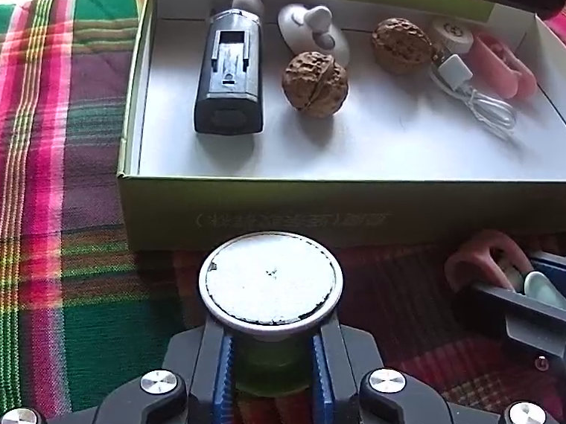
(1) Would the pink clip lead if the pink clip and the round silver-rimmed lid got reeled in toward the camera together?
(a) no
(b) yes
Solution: a
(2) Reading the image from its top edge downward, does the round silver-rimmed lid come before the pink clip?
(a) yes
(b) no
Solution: b
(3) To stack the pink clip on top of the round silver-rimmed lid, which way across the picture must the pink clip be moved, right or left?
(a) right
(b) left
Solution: b
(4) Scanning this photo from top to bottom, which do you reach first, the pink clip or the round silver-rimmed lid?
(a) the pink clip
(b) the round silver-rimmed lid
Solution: a
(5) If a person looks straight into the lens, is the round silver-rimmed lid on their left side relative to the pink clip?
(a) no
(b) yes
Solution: a
